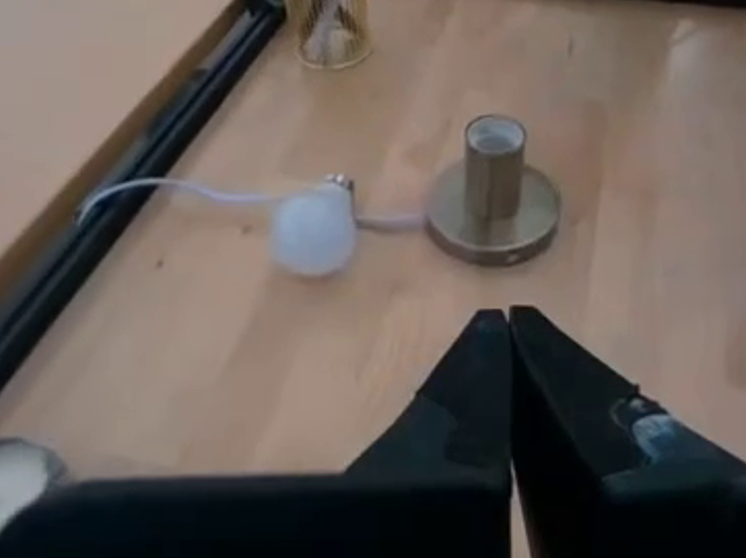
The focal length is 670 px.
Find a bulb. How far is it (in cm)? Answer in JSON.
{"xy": [312, 231], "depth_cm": 43.7}
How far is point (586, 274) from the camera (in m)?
0.466
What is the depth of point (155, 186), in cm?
53.6
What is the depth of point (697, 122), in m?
0.584
